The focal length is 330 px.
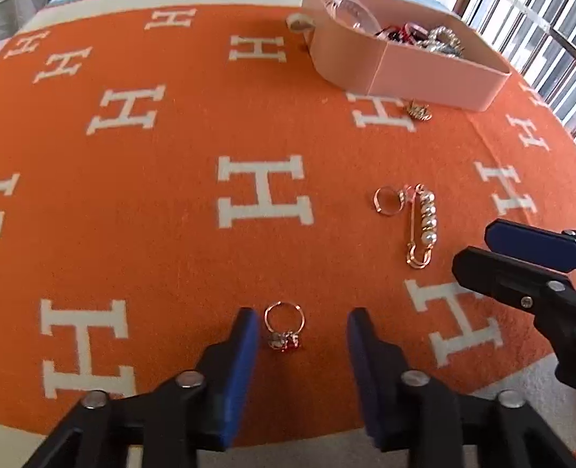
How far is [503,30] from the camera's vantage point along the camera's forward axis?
0.664m

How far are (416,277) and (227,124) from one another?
134 millimetres

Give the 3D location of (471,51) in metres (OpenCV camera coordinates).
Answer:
(0.185, -0.186, 0.257)

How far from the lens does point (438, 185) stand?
18.4 centimetres

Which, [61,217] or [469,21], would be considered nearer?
[61,217]

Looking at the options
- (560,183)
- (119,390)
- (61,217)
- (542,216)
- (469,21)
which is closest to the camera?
(119,390)

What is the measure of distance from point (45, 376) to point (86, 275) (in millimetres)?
51

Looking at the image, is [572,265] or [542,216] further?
[542,216]

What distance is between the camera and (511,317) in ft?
0.473

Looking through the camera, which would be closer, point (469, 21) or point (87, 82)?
point (87, 82)

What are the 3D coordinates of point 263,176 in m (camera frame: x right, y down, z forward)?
(-0.013, -0.030, 0.167)

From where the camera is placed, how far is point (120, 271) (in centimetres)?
13.1

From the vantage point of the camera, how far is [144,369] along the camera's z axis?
0.113 m

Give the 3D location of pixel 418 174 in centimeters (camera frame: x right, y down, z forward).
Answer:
(7.8, -3.6, 18.5)

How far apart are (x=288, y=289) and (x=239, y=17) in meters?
0.267

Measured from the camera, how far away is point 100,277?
128mm

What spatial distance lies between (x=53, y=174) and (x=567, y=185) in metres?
0.397

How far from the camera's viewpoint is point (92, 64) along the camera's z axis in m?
0.204

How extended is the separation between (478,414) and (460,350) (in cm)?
7.8

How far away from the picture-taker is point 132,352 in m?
0.115

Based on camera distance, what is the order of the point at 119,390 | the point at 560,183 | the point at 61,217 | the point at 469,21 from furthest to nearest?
the point at 469,21 → the point at 560,183 → the point at 61,217 → the point at 119,390

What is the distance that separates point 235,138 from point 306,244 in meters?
0.075

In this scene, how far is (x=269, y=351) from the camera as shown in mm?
124
